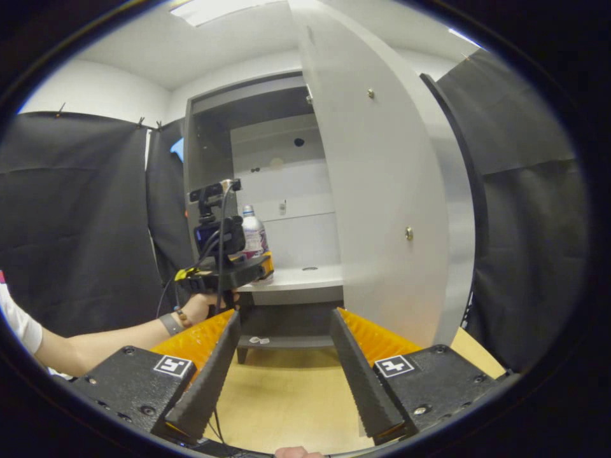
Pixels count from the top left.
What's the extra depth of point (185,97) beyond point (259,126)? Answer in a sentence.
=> It's 0.381 meters deeper.
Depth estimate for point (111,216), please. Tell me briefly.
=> Approximately 0.615 meters.
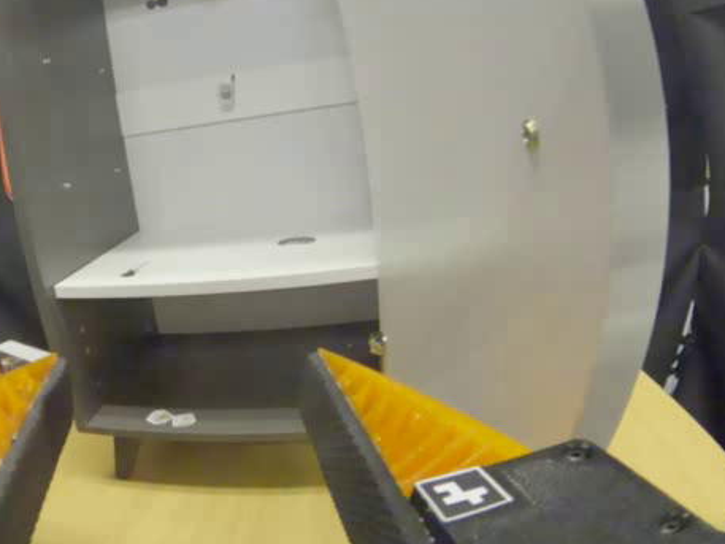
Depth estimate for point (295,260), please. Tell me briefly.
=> Approximately 0.442 meters.
